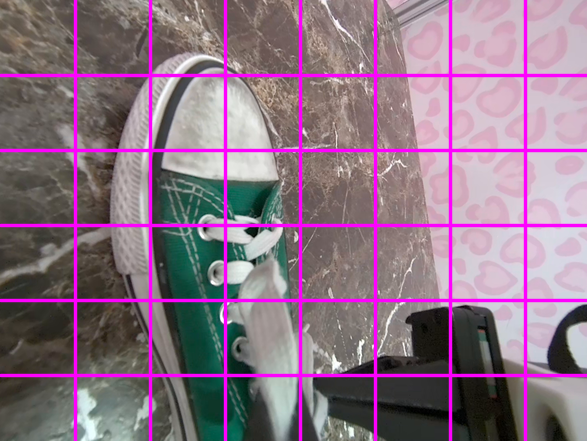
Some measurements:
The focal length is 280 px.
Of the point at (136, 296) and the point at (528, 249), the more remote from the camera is the point at (528, 249).
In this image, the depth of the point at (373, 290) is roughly 341 mm.
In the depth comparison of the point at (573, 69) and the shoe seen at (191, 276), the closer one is the shoe seen at (191, 276).
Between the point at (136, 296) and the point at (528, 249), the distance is 751 mm.
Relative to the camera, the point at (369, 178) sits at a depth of 369 mm.
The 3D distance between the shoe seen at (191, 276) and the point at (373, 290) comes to 279 mm.
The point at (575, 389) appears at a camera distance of 90 mm.
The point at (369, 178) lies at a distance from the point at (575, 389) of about 296 mm.
